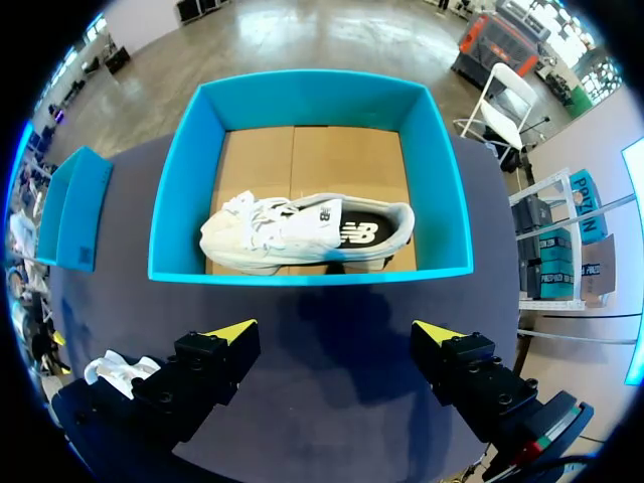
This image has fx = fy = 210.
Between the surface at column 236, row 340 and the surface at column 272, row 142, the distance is 0.363 m.
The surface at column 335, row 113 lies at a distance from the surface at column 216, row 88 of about 0.215 m.
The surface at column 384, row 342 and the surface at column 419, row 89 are 0.424 m apart.
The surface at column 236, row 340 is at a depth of 0.082 m.
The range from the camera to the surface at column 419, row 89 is 0.254 m.
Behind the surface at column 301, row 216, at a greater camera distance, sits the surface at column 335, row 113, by 0.101 m.
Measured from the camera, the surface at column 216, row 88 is 0.222 m away.
